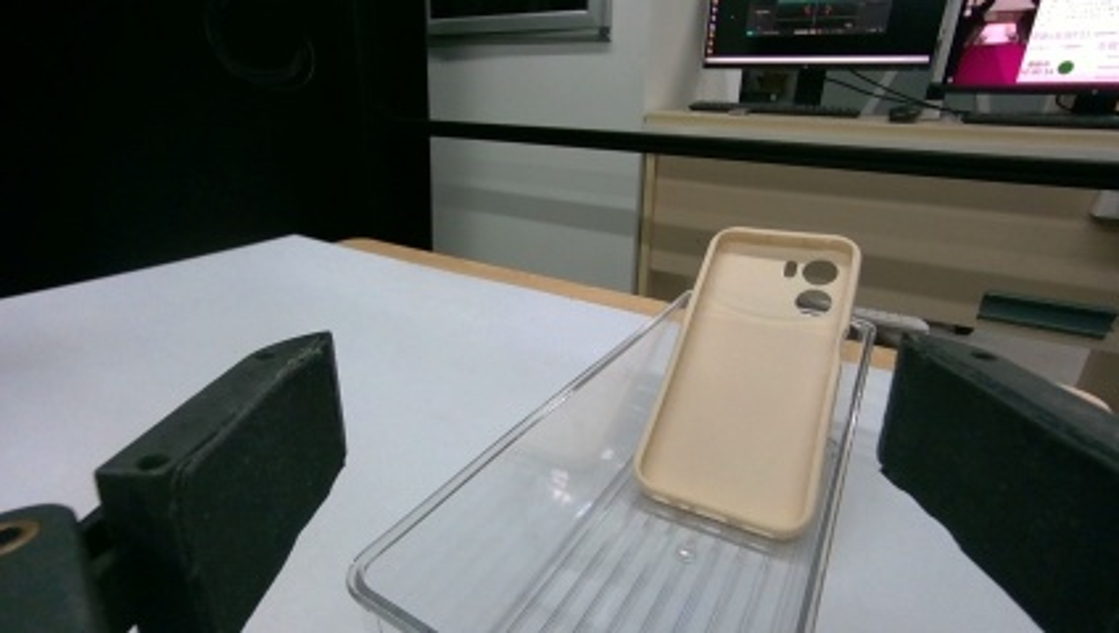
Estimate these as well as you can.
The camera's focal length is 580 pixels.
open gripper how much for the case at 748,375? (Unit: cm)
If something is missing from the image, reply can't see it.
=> around 7.6 centimeters
